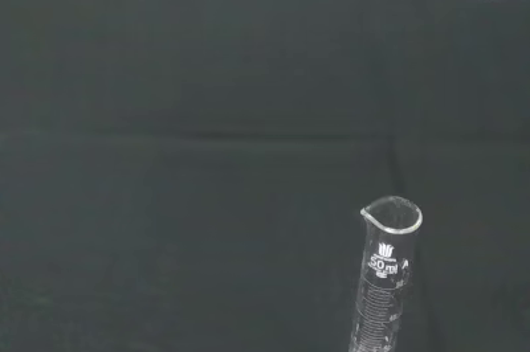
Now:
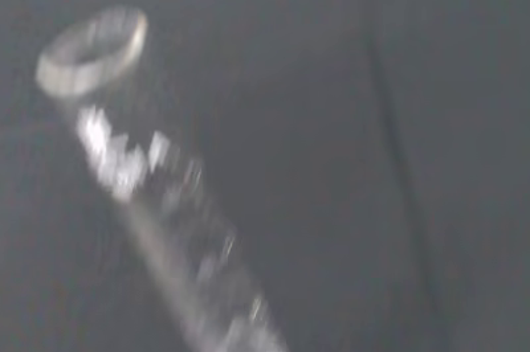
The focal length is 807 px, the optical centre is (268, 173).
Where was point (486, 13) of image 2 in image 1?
[476, 153]
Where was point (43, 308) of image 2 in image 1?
[158, 289]
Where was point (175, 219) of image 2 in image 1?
[394, 293]
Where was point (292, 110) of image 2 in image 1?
[338, 186]
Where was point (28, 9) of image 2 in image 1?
[104, 24]
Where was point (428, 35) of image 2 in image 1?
[436, 156]
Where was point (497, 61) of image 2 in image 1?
[482, 192]
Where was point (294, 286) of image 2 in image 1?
[345, 317]
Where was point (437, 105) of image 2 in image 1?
[441, 213]
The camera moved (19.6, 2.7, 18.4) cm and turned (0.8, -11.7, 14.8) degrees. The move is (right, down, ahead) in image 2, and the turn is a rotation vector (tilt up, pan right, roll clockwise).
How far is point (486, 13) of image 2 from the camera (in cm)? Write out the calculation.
Same point in image 1: (476, 153)
Lens distortion: small
Corrected for the turn = (476, 153) rotated by (-0.8, 11.7, -14.8) degrees = (650, 84)
Disparity in x = 650 − 486 = 164 px
Pixels from centre = 650 − 268 = 382 px
Depth = (focal length × move right − pixels from centre × move ahead) / disparity = (807 × 19.6 − 382 × 18.4) / 164 = (15817.2 − 7028.8) / 164 = 8788.4 / 164 = 53.6 cm
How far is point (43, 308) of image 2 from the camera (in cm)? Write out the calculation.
Same point in image 1: (158, 289)
Lens distortion: small
Corrected for the turn = (158, 289) rotated by (-0.8, 11.7, -14.8) degrees = (356, 303)
Disparity in x = 356 − 43 = 313 px
Pixels from centre = 356 − 268 = 88 px
Depth = (focal length × move right − pixels from centre × move ahead) / disparity = (807 × 19.6 − 88 × 18.4) / 313 = (15817.2 − 1619.2) / 313 = 14198 / 313 = 45.4 cm
